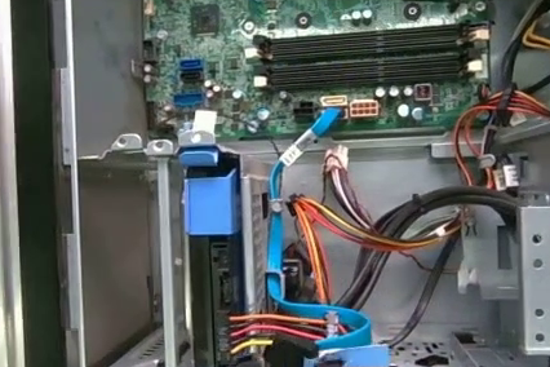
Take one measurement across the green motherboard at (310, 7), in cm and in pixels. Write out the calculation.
True size ~ 24.1 cm
Edges: (143, 7), (487, 7)
Size in the image = 487 - 143 = 344 px
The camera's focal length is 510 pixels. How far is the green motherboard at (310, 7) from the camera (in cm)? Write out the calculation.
Distance = focal length * true size / size in the image = 510 * 24.1 / 344 = 35.7 cm
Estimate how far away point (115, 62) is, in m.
0.343
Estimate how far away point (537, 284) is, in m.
0.205
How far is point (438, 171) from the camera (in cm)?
36.0
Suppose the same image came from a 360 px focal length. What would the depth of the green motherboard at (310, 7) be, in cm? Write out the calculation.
Distance = focal length * true size / size in the image = 360 * 24.1 / 344 = 25.2 cm
